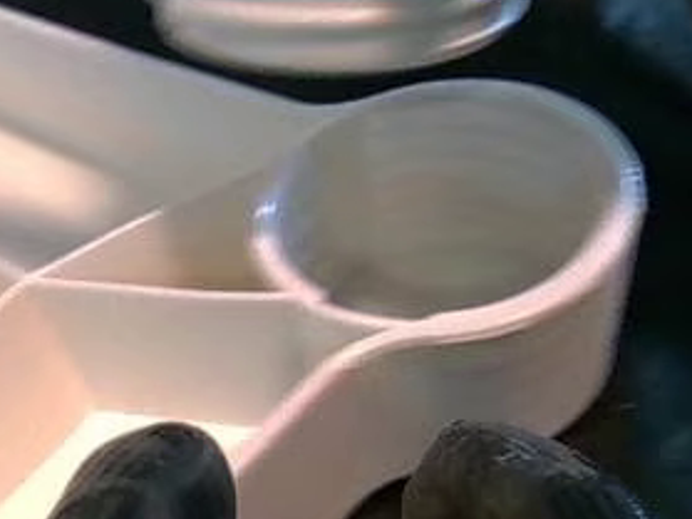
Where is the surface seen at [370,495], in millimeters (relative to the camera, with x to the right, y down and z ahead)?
(3, 29, 123)

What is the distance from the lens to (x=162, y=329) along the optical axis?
0.133 meters

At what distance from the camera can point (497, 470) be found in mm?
82

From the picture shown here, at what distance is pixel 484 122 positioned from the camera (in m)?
0.143

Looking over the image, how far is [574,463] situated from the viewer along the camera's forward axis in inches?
3.28

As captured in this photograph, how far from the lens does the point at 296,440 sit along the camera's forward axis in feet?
0.360

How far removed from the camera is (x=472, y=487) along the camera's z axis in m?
0.083

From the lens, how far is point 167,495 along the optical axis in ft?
0.257

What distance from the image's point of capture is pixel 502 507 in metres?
0.079

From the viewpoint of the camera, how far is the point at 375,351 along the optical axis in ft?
0.371
